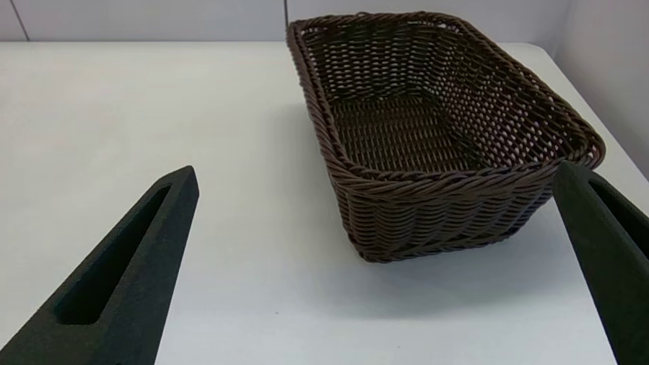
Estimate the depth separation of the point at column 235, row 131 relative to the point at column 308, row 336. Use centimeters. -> Estimated 20.7 centimeters.
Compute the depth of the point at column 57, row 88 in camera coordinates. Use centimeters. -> About 60.4 centimeters from the camera.
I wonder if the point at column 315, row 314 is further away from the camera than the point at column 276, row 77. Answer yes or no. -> No
